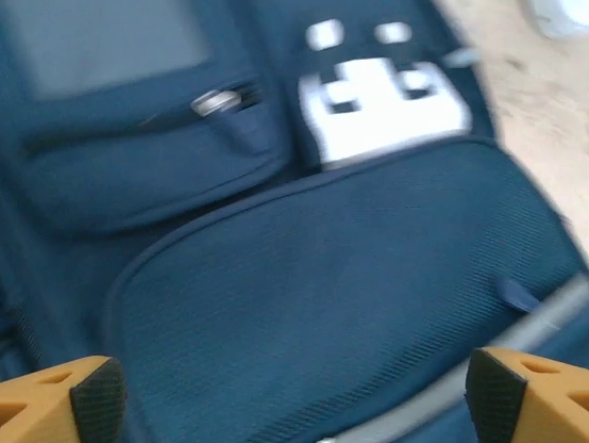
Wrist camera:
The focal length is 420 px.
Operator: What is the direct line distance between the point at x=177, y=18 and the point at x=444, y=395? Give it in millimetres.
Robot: Just about 218 millimetres.
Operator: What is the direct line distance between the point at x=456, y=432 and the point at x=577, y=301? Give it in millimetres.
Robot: Just about 98 millimetres.
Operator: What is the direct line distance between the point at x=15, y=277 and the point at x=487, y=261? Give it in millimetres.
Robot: Just about 225 millimetres.
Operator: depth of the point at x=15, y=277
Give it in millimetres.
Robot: Roughly 163 millimetres from the viewpoint.
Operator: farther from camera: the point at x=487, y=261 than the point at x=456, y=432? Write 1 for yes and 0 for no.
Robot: 1
